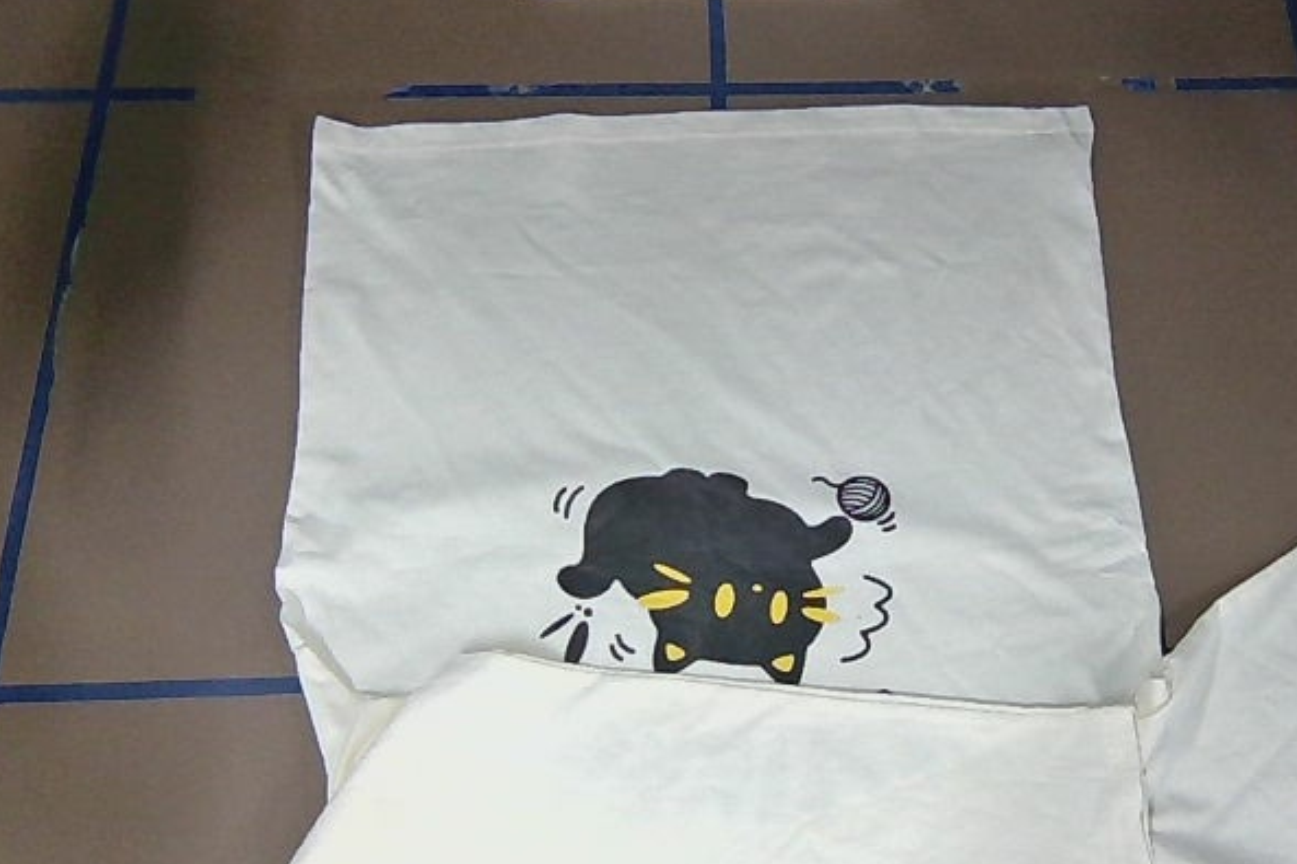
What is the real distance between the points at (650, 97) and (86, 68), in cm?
36.5
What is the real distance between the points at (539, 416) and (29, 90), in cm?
41.3
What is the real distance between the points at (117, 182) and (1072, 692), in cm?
66.5
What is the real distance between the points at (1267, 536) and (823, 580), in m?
0.262
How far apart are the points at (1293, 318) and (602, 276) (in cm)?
43.2
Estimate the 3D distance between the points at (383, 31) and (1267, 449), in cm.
63.6
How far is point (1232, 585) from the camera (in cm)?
86.6
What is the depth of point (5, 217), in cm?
93.0
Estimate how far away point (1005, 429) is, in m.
0.900
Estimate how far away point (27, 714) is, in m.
0.808
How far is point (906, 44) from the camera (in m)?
1.021
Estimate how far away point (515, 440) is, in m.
0.883
